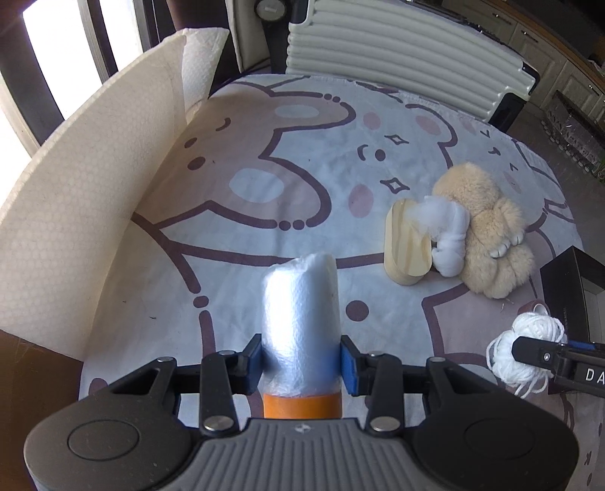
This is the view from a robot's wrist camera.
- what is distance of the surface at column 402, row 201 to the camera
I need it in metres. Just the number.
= 0.280
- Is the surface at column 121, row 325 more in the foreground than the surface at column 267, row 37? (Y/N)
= Y.
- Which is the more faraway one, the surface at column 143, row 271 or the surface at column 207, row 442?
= surface at column 143, row 271
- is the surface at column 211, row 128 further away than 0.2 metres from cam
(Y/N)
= Y.
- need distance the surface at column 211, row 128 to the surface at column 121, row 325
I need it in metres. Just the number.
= 0.291
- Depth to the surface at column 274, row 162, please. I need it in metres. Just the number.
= 0.322
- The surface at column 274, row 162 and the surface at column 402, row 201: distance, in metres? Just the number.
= 0.157
